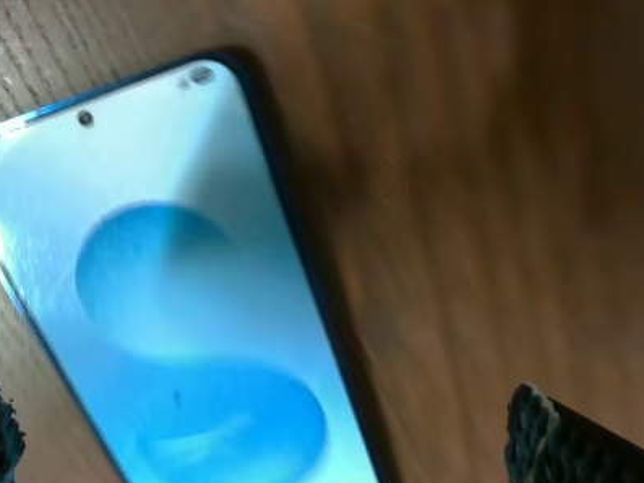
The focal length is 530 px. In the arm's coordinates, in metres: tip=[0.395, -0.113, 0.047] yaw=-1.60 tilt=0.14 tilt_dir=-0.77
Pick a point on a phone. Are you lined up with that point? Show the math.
Phone: at (120, 190)
Where the gripper would land: (246, 304)
Offset right in the picture ~ -0.031 m
Offset up in the picture ~ 0.031 m
Picture right, in the arm's axes = (cos(yaw), sin(yaw)) = (cos(-1.60), sin(-1.60)) = (-0.029, -1.000)
Picture up, in the arm's axes = (-sin(yaw), cos(yaw)) = (1.000, -0.029)
Move = offset right * picture right + offset up * picture up = -0.031 * (-0.029, -1.000) + 0.031 * (1.000, -0.029) = (0.032, 0.030) m
New position = tip + move = (0.395, -0.113) + (0.032, 0.030) = (0.427, -0.083) m
Distance to move = sqrt(0.032**2 + 0.030**2) = 0.044 m
Lined up (within 0.02 m)? 0.044 >= 0.02, so no
